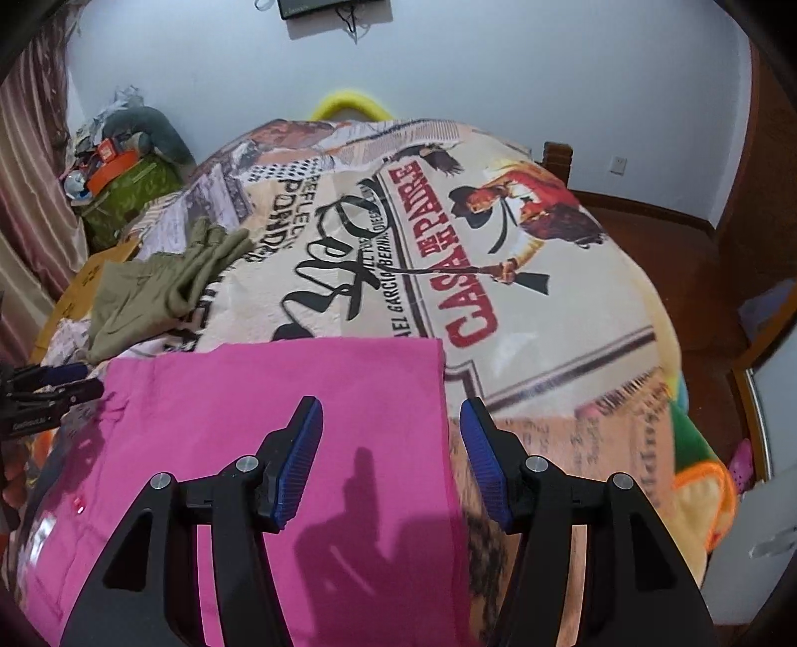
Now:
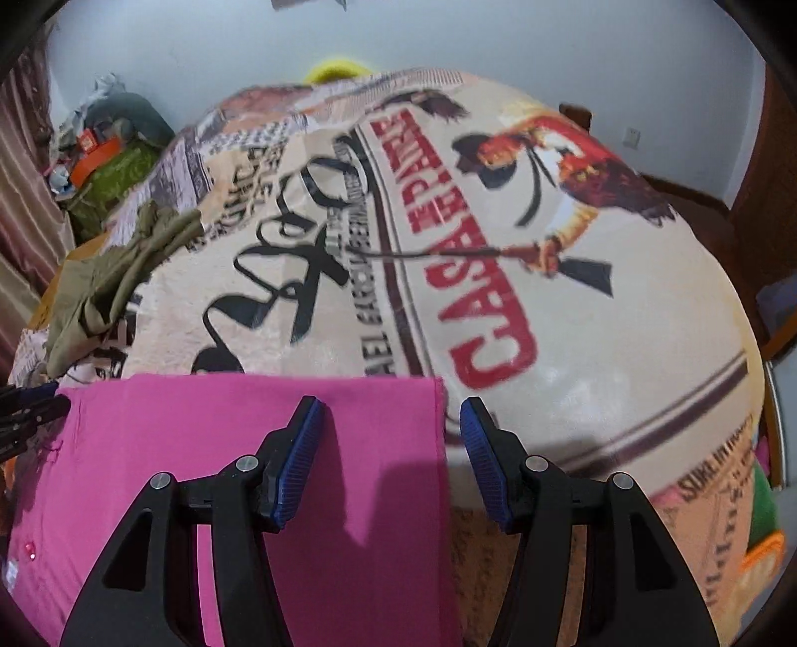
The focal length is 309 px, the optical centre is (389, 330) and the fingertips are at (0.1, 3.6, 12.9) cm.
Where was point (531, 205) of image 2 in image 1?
[499, 239]
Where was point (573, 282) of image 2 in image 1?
[522, 287]
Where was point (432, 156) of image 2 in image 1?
[435, 202]
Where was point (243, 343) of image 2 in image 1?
[314, 321]
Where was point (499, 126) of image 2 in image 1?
[483, 180]
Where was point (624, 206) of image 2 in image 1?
[562, 237]
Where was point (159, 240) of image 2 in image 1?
[223, 250]
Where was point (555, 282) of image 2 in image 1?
[511, 287]
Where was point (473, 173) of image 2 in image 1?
[462, 216]
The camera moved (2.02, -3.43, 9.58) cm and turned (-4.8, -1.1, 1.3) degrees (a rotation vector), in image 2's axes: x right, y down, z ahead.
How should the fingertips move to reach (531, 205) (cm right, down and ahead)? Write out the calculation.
Same point in image 1: (499, 239)
Lens distortion: too large to triangulate
Depth: about 16.4 cm
Right of the camera: about 8.7 cm
Down from the camera: about -7.7 cm
Offset = (right, down, depth) - fingertips = (8.7, -7.7, 16.4) - (0.1, 3.6, 12.9) = (8.6, -11.3, 3.5) cm
Between the fingers? no
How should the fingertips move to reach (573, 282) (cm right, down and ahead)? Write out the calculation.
Same point in image 1: (522, 287)
Lens distortion: too large to triangulate
Depth: about 13.6 cm
Right of the camera: about 9.4 cm
Down from the camera: about -2.5 cm
Offset = (right, down, depth) - fingertips = (9.4, -2.5, 13.6) - (0.1, 3.6, 12.9) = (9.3, -6.1, 0.7) cm
Between the fingers? no
